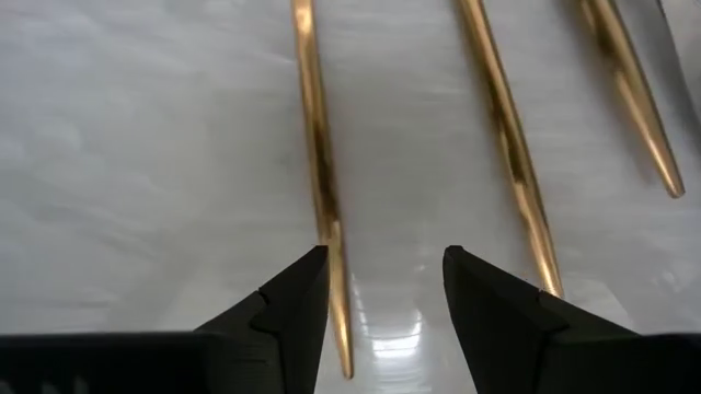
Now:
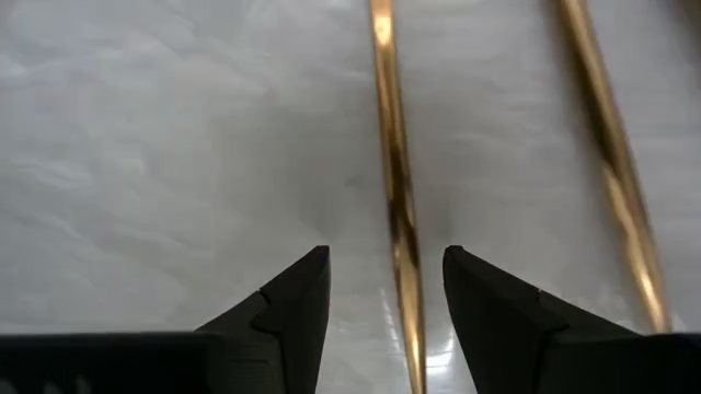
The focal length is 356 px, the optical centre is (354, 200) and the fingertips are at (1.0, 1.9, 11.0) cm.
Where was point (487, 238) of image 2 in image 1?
[407, 214]
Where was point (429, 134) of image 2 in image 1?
[351, 119]
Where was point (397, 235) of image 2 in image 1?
[326, 213]
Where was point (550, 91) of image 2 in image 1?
[457, 83]
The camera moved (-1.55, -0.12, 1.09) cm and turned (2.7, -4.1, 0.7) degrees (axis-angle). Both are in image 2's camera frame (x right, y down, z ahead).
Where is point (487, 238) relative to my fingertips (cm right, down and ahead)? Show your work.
Same point in image 1: (407, 214)
Lens distortion: small
With the camera's turn undone = (407, 214) rotated by (-2.7, 4.1, -0.7) degrees = (434, 230)
Shift in x = 434 - 487 = -53 px
Pixels from centre = 434 - 354 = 80 px
Depth = (focal length · move right - pixels from centre · move ahead) / shift = (356 · (-1.55) - 80 · 1.09) / (-53) = (-551.8 - 87.2) / (-53) = -639 / (-53) = 12.1 cm
Right of the camera = (x - centre x) · depth / focal length = (487 - 354) · 12.1 / 356 = 4.5 cm
Down from the camera = (y - centre y) · depth / focal length = (238 - 200) · 12.1 / 356 = 1.3 cm
Offset = (right, down, depth) - fingertips = (4.5, 1.3, 12.1) - (1.0, 1.9, 11.0) = (3.5, -0.6, 1.1) cm
Between the fingers? maybe
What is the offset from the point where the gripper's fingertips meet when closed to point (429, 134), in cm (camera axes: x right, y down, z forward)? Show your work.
Same point in image 1: (351, 119)
Lens distortion: small
With the camera's turn undone = (351, 119) rotated by (-2.7, 4.1, -0.7) degrees = (376, 136)
Shift in x = 376 - 429 = -53 px
Pixels from centre = 376 - 354 = 22 px
Depth = (focal length · move right - pixels from centre · move ahead) / shift = (356 · (-1.55) - 22 · 1.09) / (-53) = (-551.8 - 23.98) / (-53) = -575.78 / (-53) = 10.9 cm
Right of the camera = (x - centre x) · depth / focal length = (429 - 354) · 10.9 / 356 = 2.3 cm
Down from the camera = (y - centre y) · depth / focal length = (134 - 200) · 10.9 / 356 = -2.0 cm
Offset = (right, down, depth) - fingertips = (2.3, -2.0, 10.9) - (1.0, 1.9, 11.0) = (1.3, -3.9, -0.1) cm
Between the fingers? no
